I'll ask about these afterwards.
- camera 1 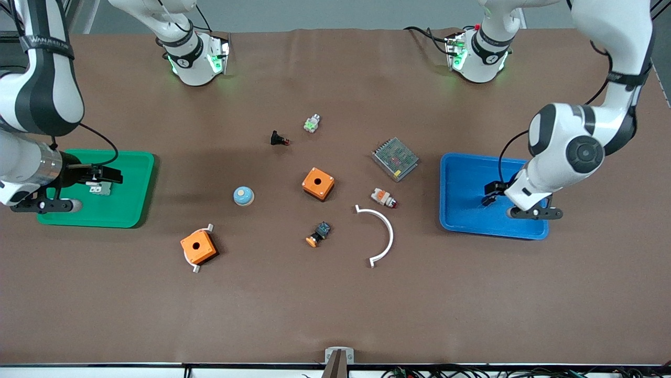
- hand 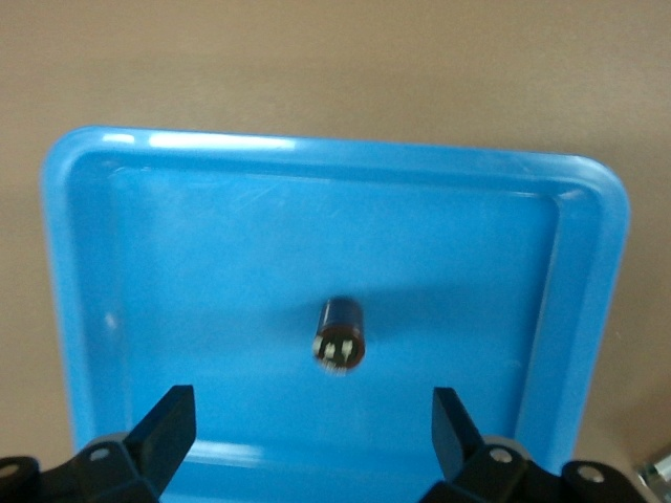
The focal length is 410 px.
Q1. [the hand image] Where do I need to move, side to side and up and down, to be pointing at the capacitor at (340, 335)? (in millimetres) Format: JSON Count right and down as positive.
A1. {"right_mm": 11, "down_mm": -12}

